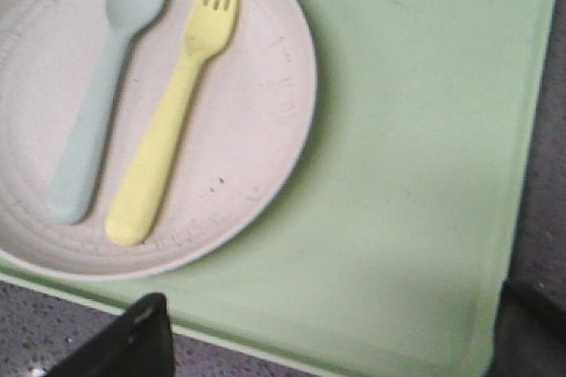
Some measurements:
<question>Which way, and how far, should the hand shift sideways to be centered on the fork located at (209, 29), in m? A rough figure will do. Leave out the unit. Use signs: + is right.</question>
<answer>-0.07</answer>
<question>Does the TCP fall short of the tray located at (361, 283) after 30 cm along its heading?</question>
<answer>No</answer>
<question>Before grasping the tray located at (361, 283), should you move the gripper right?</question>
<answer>Yes</answer>
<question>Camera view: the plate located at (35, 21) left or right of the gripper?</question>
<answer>left</answer>
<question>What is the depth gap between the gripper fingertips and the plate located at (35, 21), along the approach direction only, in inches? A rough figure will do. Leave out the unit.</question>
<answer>9</answer>
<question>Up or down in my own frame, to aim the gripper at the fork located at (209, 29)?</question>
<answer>up</answer>
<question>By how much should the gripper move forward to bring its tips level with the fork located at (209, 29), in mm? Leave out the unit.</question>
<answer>231</answer>
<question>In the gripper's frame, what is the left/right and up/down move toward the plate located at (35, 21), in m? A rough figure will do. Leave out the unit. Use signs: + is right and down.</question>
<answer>[-0.17, -0.04]</answer>
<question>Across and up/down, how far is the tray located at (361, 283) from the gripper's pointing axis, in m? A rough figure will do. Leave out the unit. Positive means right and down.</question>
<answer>[0.01, 0.08]</answer>
